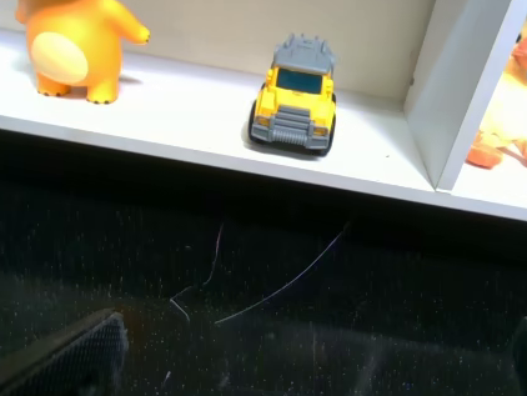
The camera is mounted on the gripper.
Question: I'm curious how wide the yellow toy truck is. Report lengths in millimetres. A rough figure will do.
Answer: 53 mm

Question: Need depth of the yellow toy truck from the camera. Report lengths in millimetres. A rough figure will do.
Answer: 282 mm

